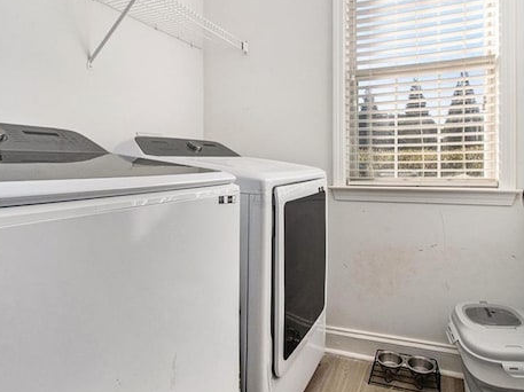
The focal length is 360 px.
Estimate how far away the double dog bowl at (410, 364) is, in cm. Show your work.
Endpoints: (375, 361), (437, 371)
True span ≈ 31.7 cm
Apparent span = √((437 − 375)² + (371 − 361)²) = 63 px
Distance from the camera = focal length × true span ÷ apparent span = 360 × 31.7 ÷ 63 = 181.1 cm
